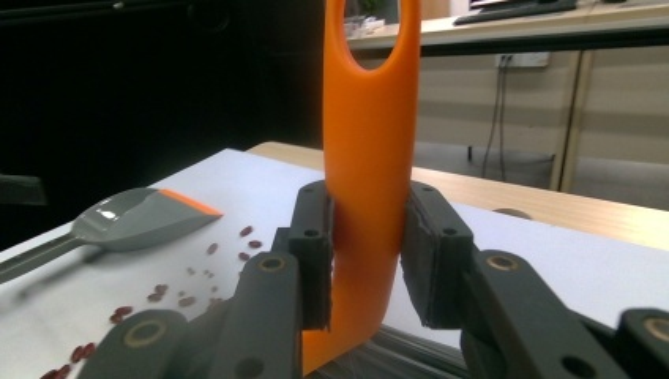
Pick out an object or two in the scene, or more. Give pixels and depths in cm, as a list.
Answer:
- dustpan [133,218]: 50.0 cm
- handle [371,117]: 8.0 cm

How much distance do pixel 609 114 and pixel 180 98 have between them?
4.985 feet

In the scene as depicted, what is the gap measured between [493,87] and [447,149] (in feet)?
2.427

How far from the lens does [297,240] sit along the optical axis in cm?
7.1

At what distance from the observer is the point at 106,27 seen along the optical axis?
107.6 centimetres

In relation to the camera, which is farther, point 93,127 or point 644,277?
point 93,127

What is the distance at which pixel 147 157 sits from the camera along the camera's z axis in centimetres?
122.0

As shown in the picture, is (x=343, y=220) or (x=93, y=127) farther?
(x=93, y=127)

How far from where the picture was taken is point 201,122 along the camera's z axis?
1.359 meters

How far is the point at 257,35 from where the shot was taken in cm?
143.6

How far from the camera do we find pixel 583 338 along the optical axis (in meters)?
0.048

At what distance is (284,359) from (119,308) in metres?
0.369

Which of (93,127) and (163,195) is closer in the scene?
(163,195)

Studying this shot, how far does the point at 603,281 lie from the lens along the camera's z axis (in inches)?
10.67

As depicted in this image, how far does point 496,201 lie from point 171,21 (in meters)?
1.284

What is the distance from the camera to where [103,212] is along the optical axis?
1.597 ft

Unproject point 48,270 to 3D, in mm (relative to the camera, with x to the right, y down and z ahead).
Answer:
(-355, 102, 423)

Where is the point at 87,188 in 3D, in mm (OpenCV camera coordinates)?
(-791, 0, 1093)
